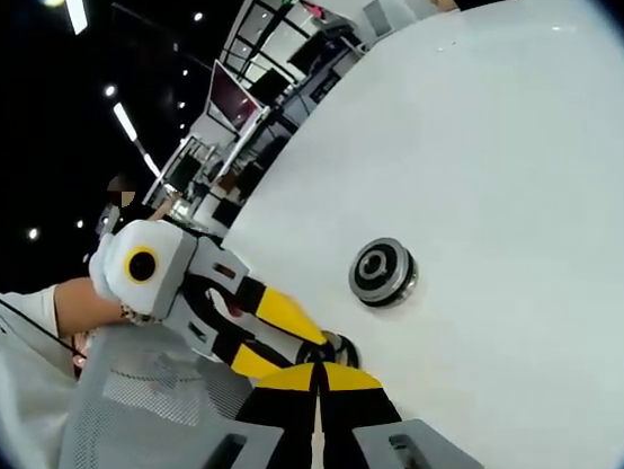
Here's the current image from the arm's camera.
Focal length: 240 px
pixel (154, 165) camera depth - 443 centimeters
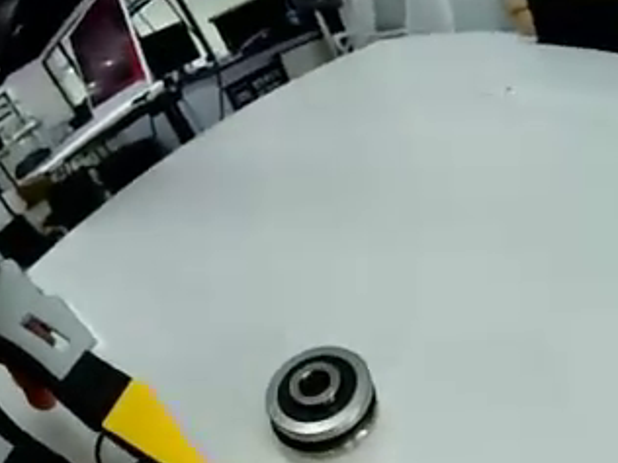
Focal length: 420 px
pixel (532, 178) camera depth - 26 centimeters
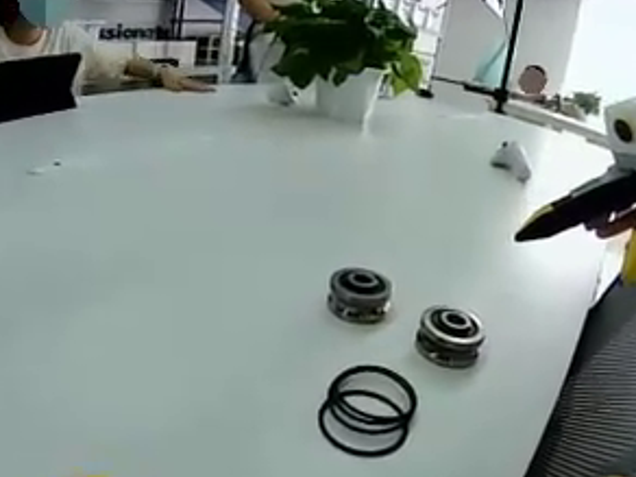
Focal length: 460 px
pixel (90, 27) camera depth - 202 centimeters
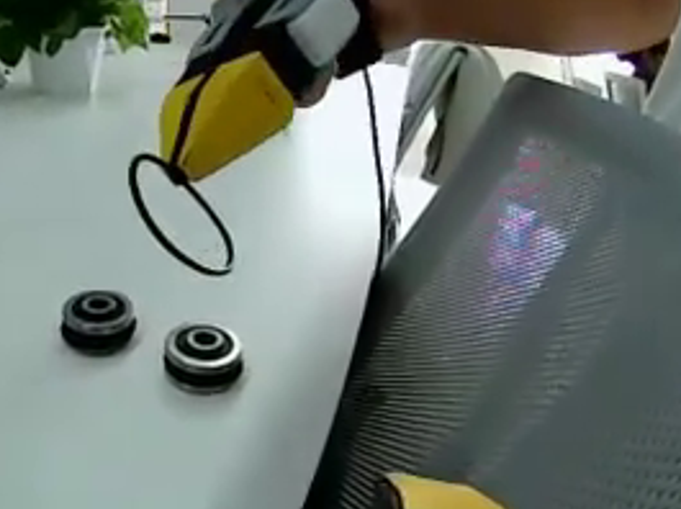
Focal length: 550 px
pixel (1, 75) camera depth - 90 centimeters
